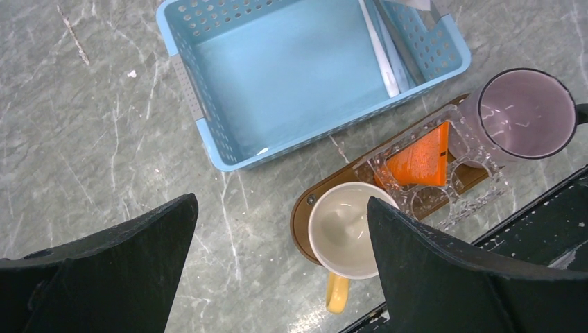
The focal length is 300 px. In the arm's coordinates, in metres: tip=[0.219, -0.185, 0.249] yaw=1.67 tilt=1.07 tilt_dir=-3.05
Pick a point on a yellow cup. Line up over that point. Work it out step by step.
Yellow cup: pixel (338, 223)
Spot straight below the gripper: (288, 215)
Offset right in the image ≈ 0.058 m
Offset up in the image ≈ -0.010 m
Image right, in the arm's axes = (cos(yaw), sin(yaw)) = (cos(1.67), sin(1.67)) = (-0.099, 0.995)
Image up, in the arm's axes = (-sin(yaw), cos(yaw)) = (-0.995, -0.099)
Move = offset right × image right + offset up × image up = 0.058 × (-0.099, 0.995) + (-0.010) × (-0.995, -0.099) = (0.004, 0.059) m
New position = tip + move = (0.219, -0.185) + (0.004, 0.059) = (0.223, -0.126) m
Distance to move = √(0.004² + 0.059²) = 0.059 m
Lined up before moving (within 0.02 m)? 0.059 ≥ 0.02, so no
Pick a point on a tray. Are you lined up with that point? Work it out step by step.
Tray: pixel (266, 55)
Spot straight below the gripper: (288, 215)
Offset right in the image ≈ -0.032 m
Offset up in the image ≈ 0.214 m
Image right, in the arm's axes = (cos(yaw), sin(yaw)) = (cos(1.67), sin(1.67)) = (-0.099, 0.995)
Image up, in the arm's axes = (-sin(yaw), cos(yaw)) = (-0.995, -0.099)
Move = offset right × image right + offset up × image up = -0.032 × (-0.099, 0.995) + 0.214 × (-0.995, -0.099) = (-0.210, -0.053) m
New position = tip + move = (0.219, -0.185) + (-0.210, -0.053) = (0.009, -0.238) m
Distance to move = √((-0.210)² + (-0.053)²) = 0.217 m
Lined up (within 0.02 m)? 0.217 ≥ 0.02, so no
